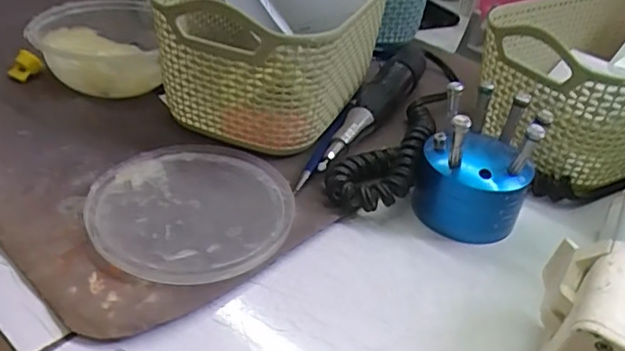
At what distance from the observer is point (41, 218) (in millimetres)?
282

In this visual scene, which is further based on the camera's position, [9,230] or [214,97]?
[214,97]

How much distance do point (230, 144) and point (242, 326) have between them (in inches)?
5.03

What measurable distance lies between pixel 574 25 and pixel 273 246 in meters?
0.292

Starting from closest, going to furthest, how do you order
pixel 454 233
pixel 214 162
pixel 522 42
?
pixel 454 233
pixel 214 162
pixel 522 42

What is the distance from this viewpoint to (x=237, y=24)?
1.392 ft

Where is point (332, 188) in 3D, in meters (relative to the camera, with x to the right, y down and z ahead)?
(0.011, 0.007, 0.310)

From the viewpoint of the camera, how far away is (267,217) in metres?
0.288

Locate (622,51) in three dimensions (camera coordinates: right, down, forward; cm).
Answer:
(23.2, -9.3, 41.5)

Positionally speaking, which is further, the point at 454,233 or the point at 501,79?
the point at 501,79

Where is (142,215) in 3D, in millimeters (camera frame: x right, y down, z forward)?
(-88, 20, 286)

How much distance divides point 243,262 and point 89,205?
9.1cm

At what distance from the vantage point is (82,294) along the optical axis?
0.805 ft

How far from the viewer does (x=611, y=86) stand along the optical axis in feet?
0.962

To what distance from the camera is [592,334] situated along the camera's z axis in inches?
7.16

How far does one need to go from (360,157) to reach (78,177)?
161 mm

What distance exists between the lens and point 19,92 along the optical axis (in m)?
0.390

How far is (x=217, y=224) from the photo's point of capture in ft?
0.926

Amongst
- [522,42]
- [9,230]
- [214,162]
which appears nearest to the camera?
[9,230]

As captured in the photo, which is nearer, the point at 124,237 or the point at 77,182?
the point at 124,237

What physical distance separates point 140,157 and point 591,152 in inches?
10.30

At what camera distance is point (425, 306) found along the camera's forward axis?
0.848ft

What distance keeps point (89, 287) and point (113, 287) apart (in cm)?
1.0
